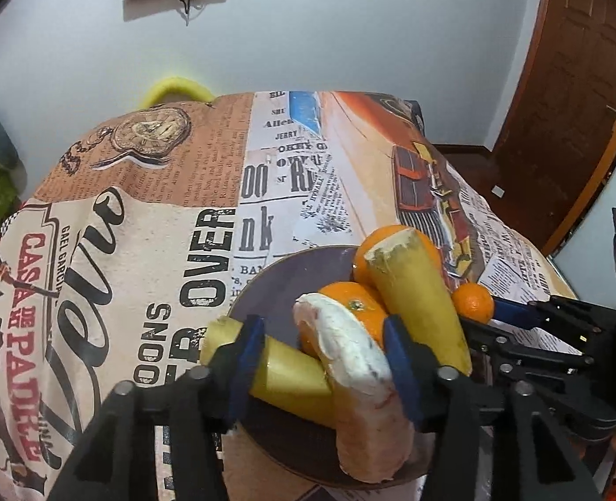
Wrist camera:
- the spot at [272, 148] vs the brown plate located at [276, 285] closest: the brown plate located at [276, 285]
- 3D dist the brown plate located at [276, 285] to the mandarin located at [472, 302]: 147 mm
- lens-to-mandarin located at [472, 302] distance: 164 mm
- 3D distance between the spot at [131, 133] and the spot at [106, 128]: 62 mm
- nearer of the spot at [411, 282] and the spot at [519, 195]: the spot at [411, 282]
- depth offset the spot at [510, 99] relative to the spot at [131, 133]: 1006 mm
